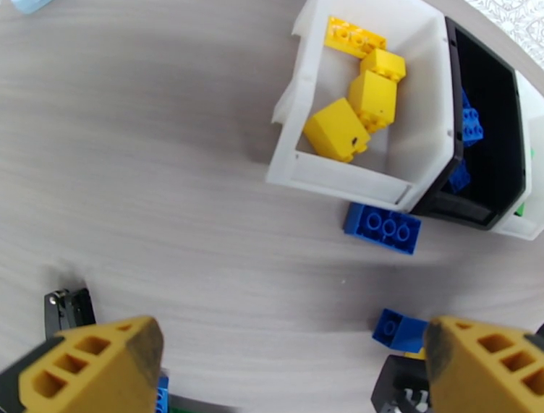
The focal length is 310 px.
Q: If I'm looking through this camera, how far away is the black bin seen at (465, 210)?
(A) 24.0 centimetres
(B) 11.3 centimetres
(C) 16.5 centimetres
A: A
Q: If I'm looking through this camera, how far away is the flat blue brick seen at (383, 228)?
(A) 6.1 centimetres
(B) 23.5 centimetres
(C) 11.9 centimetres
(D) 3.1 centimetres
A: B
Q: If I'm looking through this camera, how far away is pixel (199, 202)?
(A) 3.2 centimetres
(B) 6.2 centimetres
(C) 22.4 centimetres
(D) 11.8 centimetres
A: C
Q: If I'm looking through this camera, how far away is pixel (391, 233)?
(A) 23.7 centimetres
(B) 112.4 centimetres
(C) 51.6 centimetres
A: A
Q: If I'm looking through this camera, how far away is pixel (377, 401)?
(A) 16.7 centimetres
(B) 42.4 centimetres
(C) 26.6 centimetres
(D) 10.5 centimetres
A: A
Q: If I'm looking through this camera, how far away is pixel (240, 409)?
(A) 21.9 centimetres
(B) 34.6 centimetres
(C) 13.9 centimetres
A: A
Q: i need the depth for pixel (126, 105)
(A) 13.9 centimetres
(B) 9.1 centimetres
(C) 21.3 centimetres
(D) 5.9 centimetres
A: C
